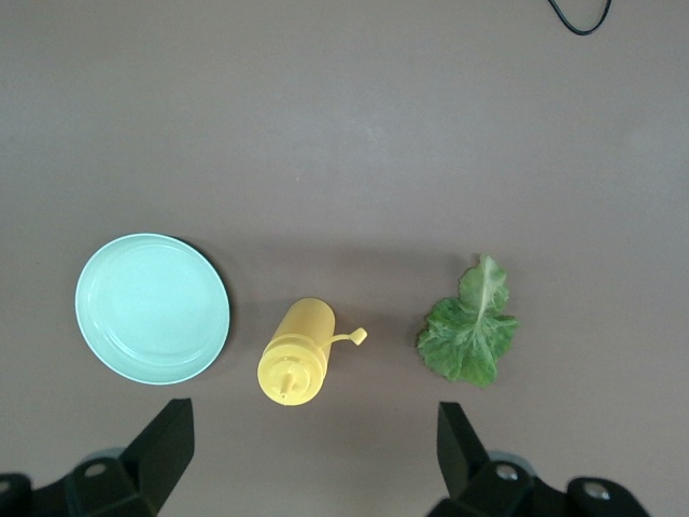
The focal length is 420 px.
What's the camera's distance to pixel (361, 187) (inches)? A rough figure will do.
20 inches.
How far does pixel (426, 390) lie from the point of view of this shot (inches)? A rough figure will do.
22 inches.
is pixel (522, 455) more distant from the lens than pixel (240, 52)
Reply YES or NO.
YES.
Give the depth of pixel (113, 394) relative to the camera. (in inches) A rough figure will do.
23 inches.
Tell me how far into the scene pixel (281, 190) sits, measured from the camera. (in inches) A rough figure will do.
20 inches.
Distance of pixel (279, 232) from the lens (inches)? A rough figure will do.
21 inches.
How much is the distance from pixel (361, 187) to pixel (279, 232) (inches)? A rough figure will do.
5 inches.
